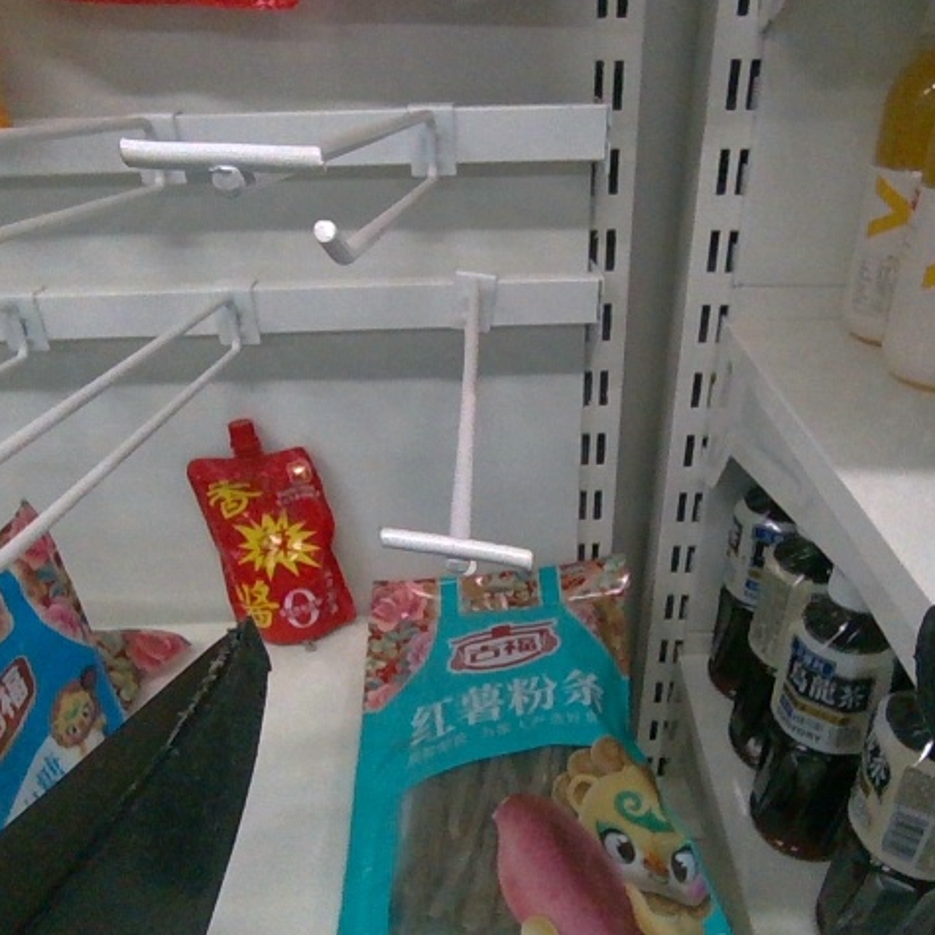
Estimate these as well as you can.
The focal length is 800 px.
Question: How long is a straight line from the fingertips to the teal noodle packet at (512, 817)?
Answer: Measured from the fingertips, the teal noodle packet at (512, 817) is 35 cm away.

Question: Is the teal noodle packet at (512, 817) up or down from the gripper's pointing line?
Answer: For pointing at the teal noodle packet at (512, 817), the required vertical shift in gripper coordinates is down.

